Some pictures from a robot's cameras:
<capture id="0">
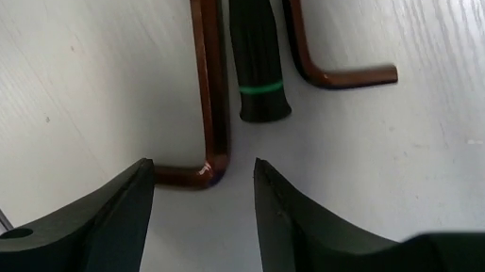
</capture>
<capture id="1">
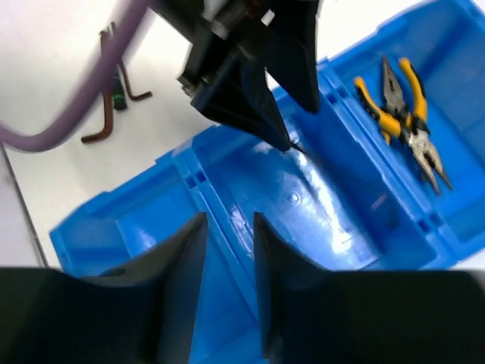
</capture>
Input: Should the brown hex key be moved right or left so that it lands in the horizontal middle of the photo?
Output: right
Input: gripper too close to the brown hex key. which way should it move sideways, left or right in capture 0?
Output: left
